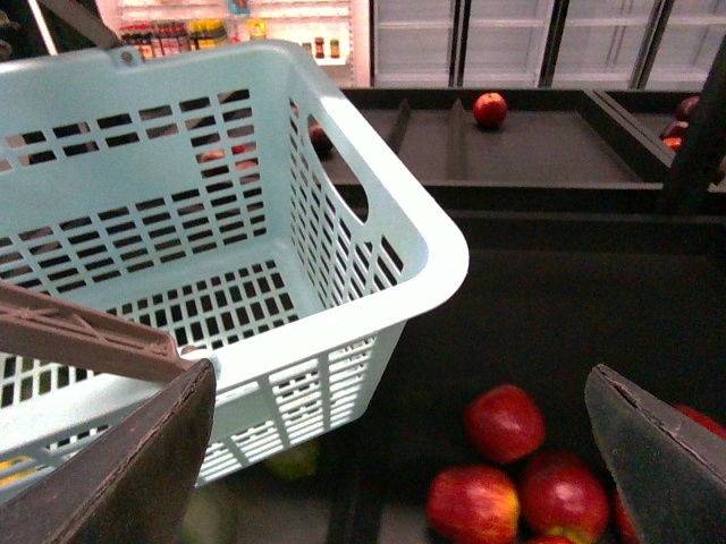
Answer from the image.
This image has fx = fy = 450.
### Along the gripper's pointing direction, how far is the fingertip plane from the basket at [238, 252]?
325 mm ahead.

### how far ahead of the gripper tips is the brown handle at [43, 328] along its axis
The brown handle at [43, 328]: 27 mm.

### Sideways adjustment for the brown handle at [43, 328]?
Around 99 mm to the left.

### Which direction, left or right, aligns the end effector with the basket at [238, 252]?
Left, I think.

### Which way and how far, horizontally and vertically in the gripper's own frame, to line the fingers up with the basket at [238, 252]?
Shift 133 mm to the left and 133 mm down.

